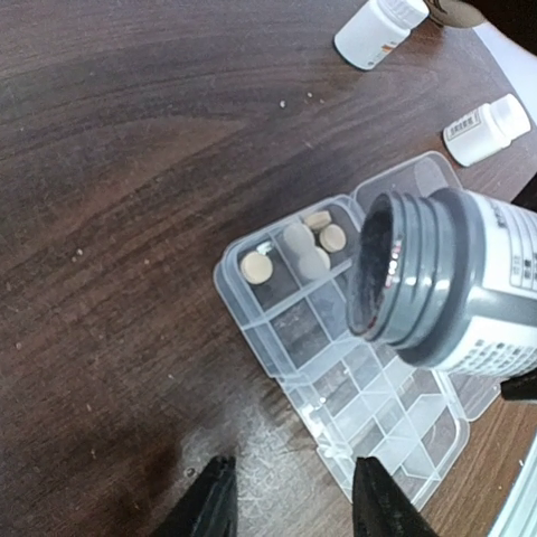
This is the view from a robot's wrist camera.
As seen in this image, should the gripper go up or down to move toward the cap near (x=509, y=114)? up
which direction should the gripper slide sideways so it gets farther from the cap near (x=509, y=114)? left
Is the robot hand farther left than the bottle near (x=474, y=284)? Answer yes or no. yes
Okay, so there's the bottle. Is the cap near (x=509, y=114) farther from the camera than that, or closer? farther
